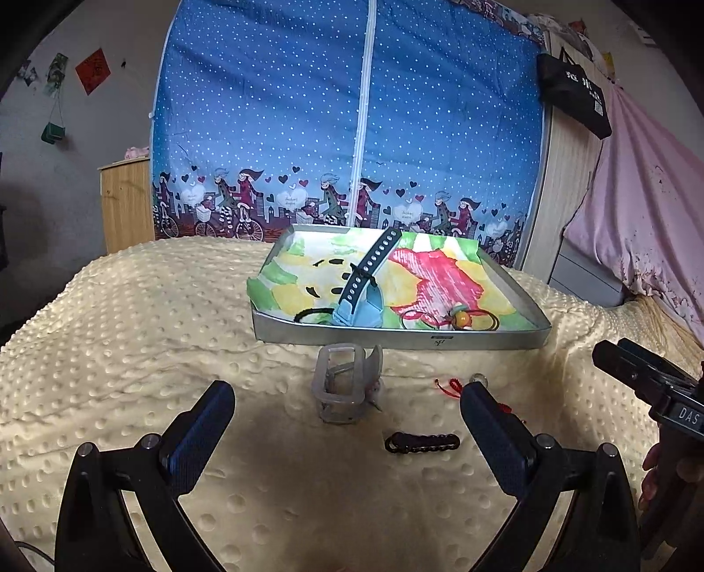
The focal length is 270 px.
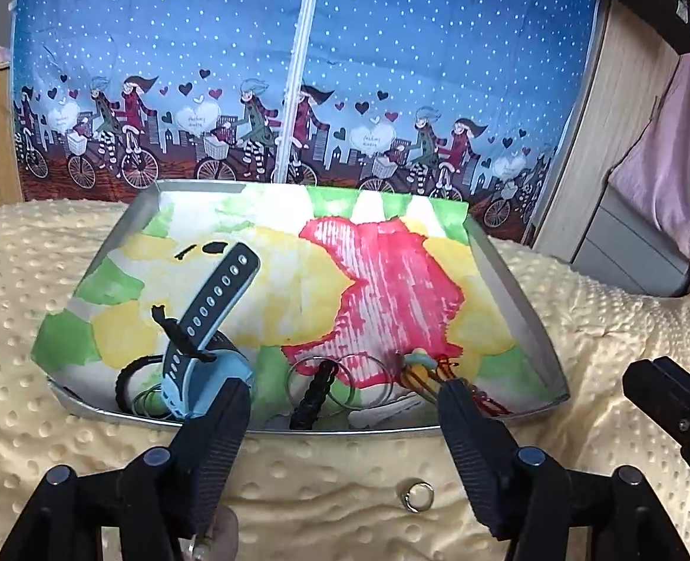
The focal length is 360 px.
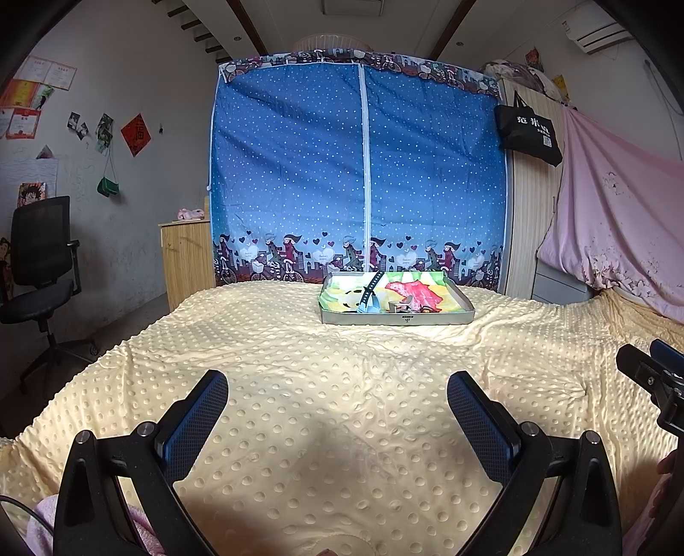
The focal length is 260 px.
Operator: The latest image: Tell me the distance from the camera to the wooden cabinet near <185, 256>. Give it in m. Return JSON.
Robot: {"result_m": 1.426}
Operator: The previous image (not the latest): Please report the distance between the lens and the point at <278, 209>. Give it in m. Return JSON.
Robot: {"result_m": 0.360}
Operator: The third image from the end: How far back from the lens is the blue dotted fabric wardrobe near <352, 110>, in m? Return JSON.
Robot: {"result_m": 0.697}
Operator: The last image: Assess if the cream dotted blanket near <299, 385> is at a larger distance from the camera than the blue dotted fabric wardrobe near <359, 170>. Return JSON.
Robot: {"result": false}
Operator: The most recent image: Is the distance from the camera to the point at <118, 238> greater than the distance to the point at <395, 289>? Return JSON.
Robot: {"result": true}
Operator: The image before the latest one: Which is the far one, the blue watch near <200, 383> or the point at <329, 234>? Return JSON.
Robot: {"result": "point at <329, 234>"}
